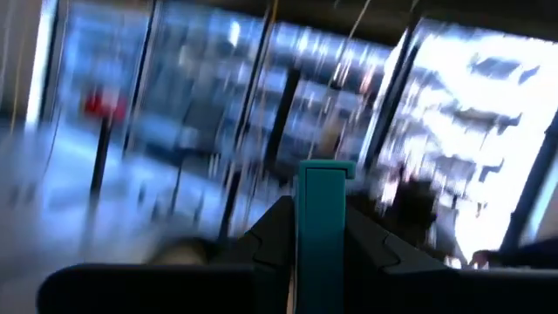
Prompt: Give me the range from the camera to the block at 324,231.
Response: roughly 2.9 inches

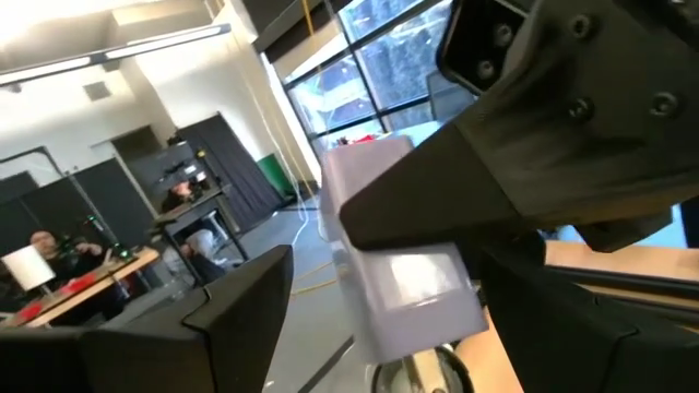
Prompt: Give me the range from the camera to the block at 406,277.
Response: roughly 3.6 inches

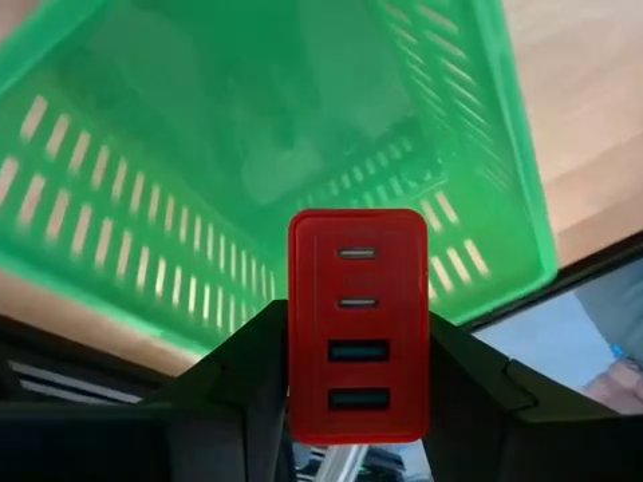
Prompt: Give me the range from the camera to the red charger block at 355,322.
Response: roughly 3.2 inches

